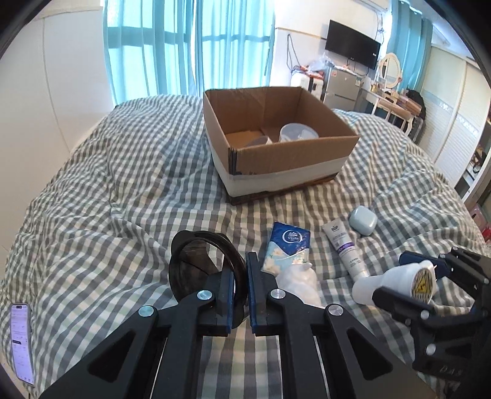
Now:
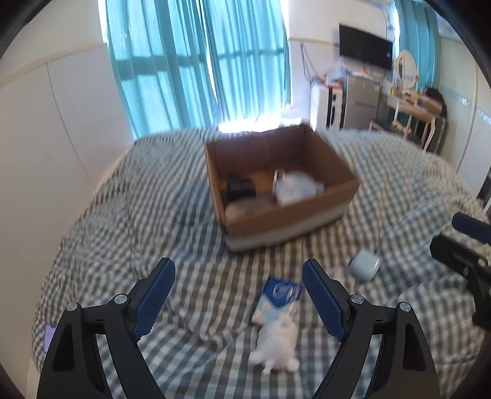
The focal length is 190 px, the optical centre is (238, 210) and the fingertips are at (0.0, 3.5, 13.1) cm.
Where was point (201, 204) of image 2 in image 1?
[192, 154]
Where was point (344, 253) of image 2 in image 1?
[342, 209]
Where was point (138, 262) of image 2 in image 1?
[118, 215]
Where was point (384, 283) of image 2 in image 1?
[384, 236]
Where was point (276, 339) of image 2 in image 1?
[300, 285]
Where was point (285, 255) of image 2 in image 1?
[286, 205]
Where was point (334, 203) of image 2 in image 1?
[334, 153]
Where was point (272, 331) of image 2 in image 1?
[292, 276]
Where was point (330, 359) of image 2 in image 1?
[353, 310]
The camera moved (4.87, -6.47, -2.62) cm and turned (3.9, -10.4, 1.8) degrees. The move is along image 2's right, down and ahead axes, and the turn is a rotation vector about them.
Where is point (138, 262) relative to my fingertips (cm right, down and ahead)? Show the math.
Match in image 1: (118, 215)
Lens distortion: too large to triangulate
Depth ≈ 30.4 cm
Right of the camera ≈ -18.3 cm
Down from the camera ≈ 9.5 cm
From the fingertips = (right, down, depth) − fingertips = (-18.3, 9.5, 30.4) − (0.0, 3.5, 13.1) = (-18.3, 6.0, 17.3) cm
Between the fingers? no
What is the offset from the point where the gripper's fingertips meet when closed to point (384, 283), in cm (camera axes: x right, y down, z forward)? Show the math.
Match in image 1: (384, 236)
Lens distortion: noticeable, but triangulation still works here
Without the rotation = (384, 236) rotated by (-3.9, 10.4, -1.8) degrees = (452, 249)
Parallax in x = 452 − 384 = 68 px
Pixels from centre = 452 − 238 = 214 px
Depth = (focal length × move right − pixels from centre × move ahead) / parallax = (190 × 4.87 − 214 × (-2.62)) / 68 = (925.3 − (-560.68)) / 68 = 1485.98 / 68 = 21.9 cm
Right of the camera ≈ 23.6 cm
Down from the camera ≈ 11.8 cm
From the fingertips = (right, down, depth) − fingertips = (23.6, 11.8, 21.9) − (0.0, 3.5, 13.1) = (23.6, 8.3, 8.8) cm
Between the fingers? no
